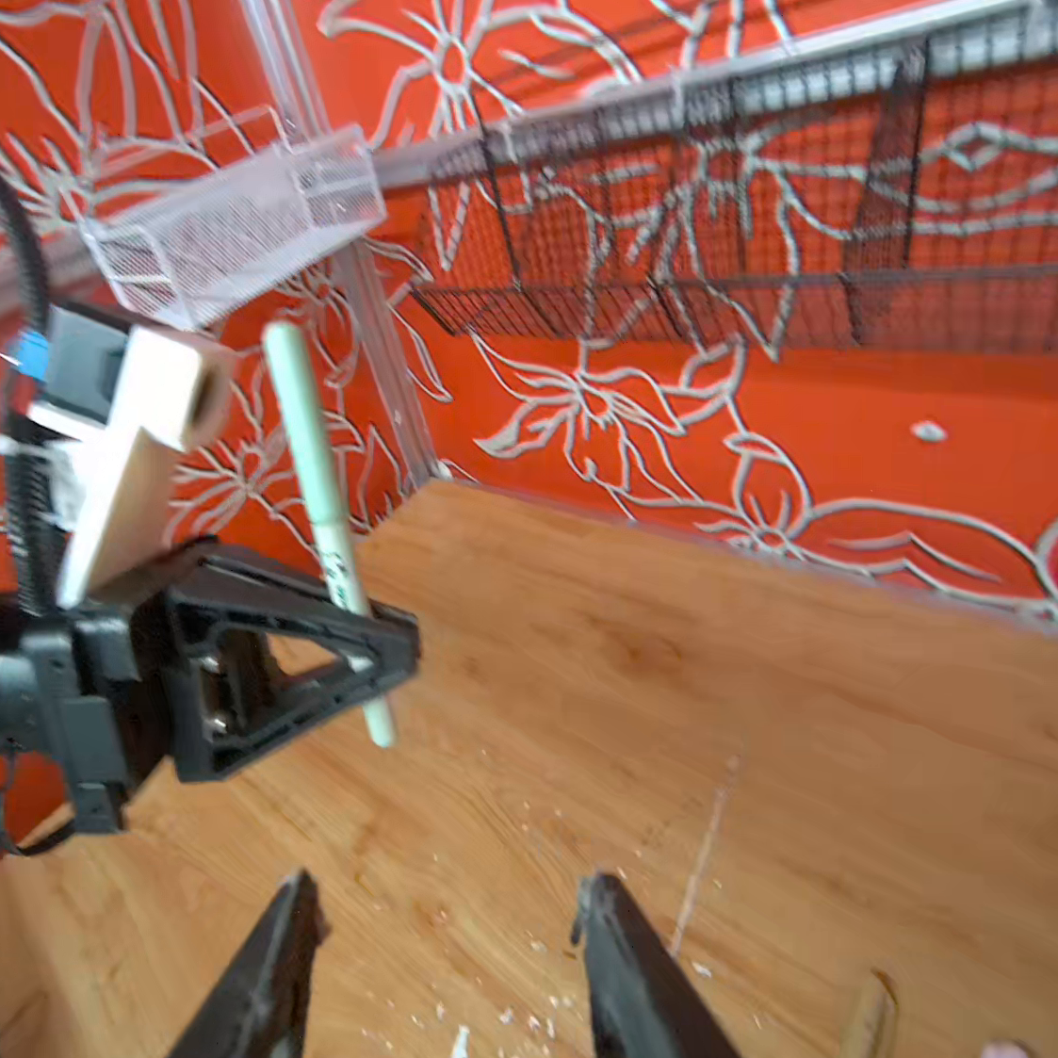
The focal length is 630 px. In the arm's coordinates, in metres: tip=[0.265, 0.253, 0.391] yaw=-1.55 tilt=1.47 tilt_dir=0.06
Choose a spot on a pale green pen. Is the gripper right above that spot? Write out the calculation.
Pale green pen: at (284, 350)
Going straight down, the gripper lands: below the image
Offset right in the image ≈ -0.034 m
Offset up in the image ≈ 0.138 m
Image right, in the arm's axes = (cos(yaw), sin(yaw)) = (cos(-1.55), sin(-1.55)) = (0.021, -1.000)
Image up, in the arm's axes = (-sin(yaw), cos(yaw)) = (1.000, 0.021)
Move = offset right * image right + offset up * image up = -0.034 * (0.021, -1.000) + 0.138 * (1.000, 0.021) = (0.137, 0.037) m
New position = tip + move = (0.265, 0.253) + (0.137, 0.037) = (0.402, 0.290) m
Distance to move = sqrt(0.137^2 + 0.037^2) = 0.142 m
Lined up (within 0.02 m)? 0.142 >= 0.02, so no
